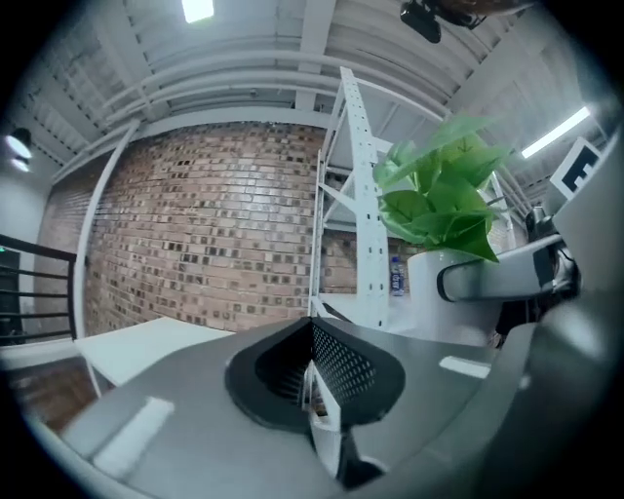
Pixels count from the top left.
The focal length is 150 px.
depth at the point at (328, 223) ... 84 centimetres
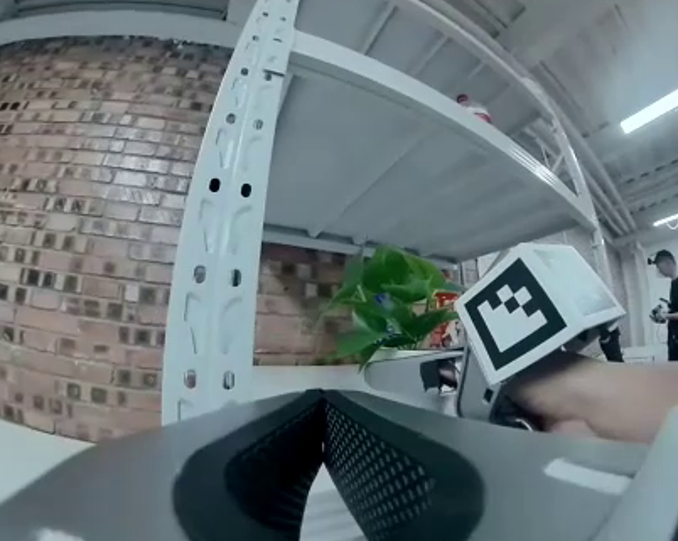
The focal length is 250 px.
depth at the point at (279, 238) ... 75 centimetres
